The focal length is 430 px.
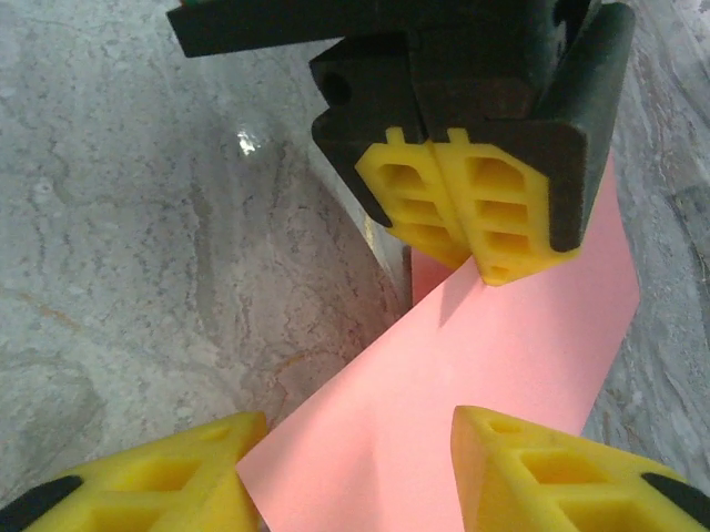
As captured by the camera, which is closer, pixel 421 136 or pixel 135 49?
pixel 421 136

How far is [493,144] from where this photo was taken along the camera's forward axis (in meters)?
0.070

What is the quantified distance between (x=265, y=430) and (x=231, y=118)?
98 mm

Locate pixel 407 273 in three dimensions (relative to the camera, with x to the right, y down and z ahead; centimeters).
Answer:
(1.8, 0.2, 15.4)

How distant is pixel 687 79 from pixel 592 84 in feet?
1.460

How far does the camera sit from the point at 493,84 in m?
0.061

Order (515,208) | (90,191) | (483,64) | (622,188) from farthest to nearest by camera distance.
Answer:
(622,188) → (90,191) → (515,208) → (483,64)

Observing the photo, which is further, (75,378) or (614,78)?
(75,378)

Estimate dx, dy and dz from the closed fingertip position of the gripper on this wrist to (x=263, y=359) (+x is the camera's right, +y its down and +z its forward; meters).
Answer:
(-0.027, -0.010, 0.025)

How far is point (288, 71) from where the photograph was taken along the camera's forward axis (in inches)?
6.21

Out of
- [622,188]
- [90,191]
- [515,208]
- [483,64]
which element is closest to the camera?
[483,64]

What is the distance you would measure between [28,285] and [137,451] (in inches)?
2.07

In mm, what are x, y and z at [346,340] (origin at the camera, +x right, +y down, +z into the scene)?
(-3, 23, 133)

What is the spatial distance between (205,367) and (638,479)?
0.093 meters

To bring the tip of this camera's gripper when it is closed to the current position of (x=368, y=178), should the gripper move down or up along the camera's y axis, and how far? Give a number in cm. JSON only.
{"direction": "up", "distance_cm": 5.5}

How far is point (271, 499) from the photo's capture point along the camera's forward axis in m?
0.081

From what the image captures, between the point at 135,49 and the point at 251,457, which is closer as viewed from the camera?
the point at 251,457

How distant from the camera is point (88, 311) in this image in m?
0.102

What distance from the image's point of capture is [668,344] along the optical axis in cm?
22.6

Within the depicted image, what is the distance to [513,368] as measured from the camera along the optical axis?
0.136m

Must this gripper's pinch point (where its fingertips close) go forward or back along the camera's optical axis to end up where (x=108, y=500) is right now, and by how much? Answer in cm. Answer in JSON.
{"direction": "back", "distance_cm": 3.4}

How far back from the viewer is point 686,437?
206 millimetres

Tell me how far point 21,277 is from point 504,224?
10.8 cm

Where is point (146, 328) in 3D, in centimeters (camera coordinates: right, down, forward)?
(-5.2, 1.5, 10.7)

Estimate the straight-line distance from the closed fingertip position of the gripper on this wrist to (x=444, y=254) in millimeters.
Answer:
53

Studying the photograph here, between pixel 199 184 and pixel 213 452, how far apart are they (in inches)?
3.17

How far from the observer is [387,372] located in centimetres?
10.1
